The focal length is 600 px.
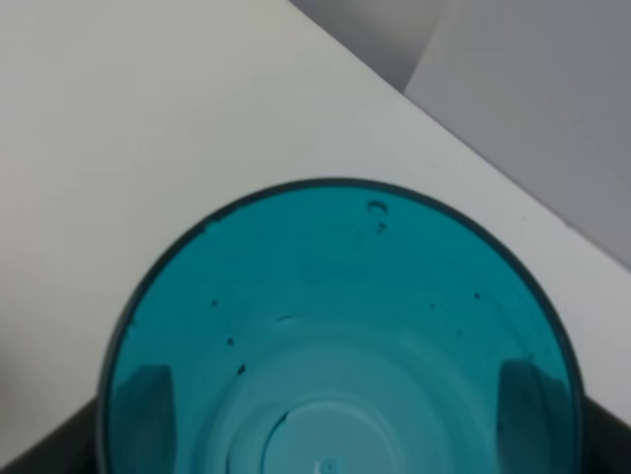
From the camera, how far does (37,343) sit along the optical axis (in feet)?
0.941

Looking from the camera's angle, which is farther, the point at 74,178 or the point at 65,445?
the point at 74,178

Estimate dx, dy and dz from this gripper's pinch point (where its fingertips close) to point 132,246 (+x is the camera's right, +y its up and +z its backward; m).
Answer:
(-0.100, 0.026, -0.197)

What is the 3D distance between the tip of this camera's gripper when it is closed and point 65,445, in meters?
0.051

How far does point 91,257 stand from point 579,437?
27.3 cm

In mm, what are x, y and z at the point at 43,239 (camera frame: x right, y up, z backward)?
(-139, -1, -308)

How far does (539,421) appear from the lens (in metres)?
0.098

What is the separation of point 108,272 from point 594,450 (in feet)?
0.884

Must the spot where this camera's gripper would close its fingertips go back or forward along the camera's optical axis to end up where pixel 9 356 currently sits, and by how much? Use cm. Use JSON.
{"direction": "forward", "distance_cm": 16.0}

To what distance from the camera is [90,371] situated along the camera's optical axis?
0.941 ft

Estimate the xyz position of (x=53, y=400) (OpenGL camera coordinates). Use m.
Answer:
(-0.121, -0.074, -0.278)

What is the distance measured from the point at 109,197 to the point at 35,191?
0.036 meters

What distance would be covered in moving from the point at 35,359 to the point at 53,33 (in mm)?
185

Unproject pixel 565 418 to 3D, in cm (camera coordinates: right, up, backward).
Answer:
(3.7, -2.7, -9.2)

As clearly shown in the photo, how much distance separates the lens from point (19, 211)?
1.007 feet

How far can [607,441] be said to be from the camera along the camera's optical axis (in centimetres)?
8.4

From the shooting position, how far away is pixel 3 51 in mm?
336

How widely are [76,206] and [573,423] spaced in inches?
11.21

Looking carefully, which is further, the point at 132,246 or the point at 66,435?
the point at 132,246

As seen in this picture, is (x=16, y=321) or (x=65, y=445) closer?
(x=65, y=445)

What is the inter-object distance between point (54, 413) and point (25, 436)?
0.015 m

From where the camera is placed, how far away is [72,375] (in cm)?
28.5

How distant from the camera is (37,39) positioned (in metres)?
0.342

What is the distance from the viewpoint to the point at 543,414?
0.097 m
